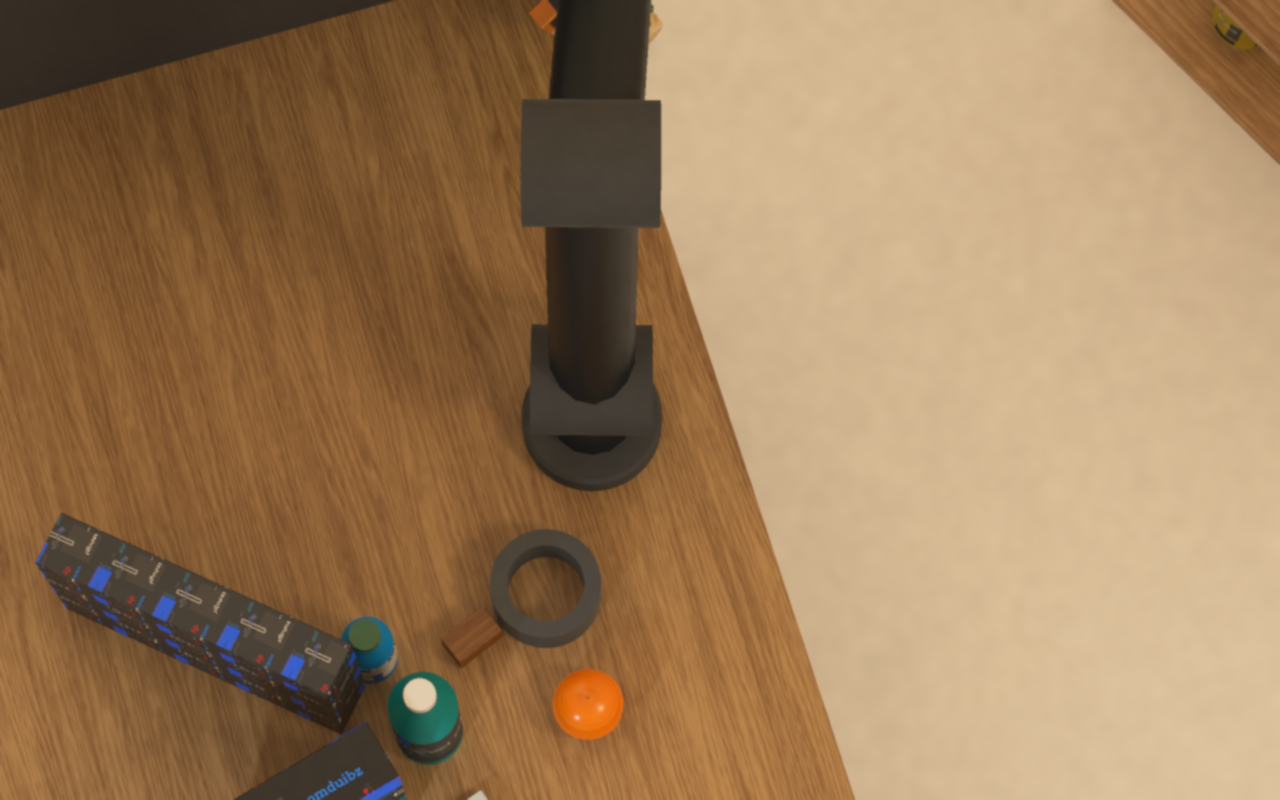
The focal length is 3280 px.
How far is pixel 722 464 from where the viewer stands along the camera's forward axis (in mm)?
3290

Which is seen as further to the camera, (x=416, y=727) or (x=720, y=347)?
(x=720, y=347)

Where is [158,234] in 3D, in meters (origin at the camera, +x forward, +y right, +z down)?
(3.353, -0.492, -0.169)

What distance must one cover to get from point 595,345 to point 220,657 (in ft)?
1.545

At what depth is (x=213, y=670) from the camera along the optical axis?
10.451ft

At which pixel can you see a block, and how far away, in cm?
(471, 637), 320.5 cm

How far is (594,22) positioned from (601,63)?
0.180ft

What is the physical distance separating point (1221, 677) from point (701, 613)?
1.075 metres

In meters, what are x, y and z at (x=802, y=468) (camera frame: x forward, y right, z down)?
(4.153, 0.206, 0.087)

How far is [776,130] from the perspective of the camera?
14.053ft

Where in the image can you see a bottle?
[372, 648]

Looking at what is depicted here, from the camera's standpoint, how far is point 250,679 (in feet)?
10.283

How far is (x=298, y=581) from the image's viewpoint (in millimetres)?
3250

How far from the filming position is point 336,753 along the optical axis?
9.816ft

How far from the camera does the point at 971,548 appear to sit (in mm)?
4126

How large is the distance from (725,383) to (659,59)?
45.2 cm

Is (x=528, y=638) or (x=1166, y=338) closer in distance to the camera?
(x=528, y=638)

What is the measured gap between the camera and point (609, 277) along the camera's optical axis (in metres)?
2.868

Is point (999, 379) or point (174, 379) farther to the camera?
point (999, 379)
